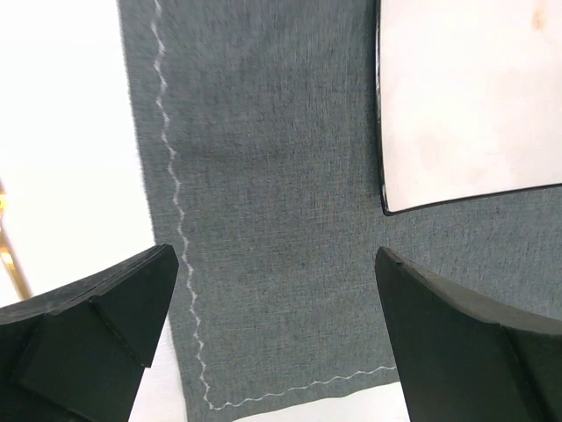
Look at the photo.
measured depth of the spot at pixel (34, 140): 0.213 m
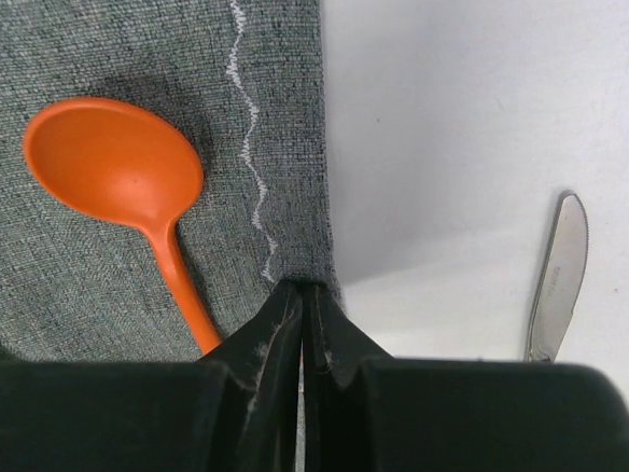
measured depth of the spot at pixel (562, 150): 0.126 m
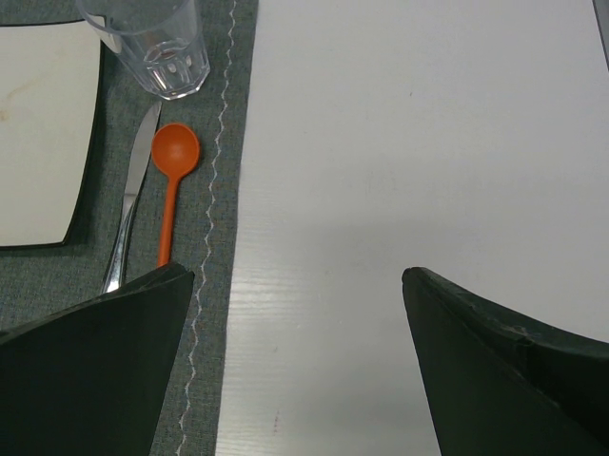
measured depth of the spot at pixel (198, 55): 0.307 m
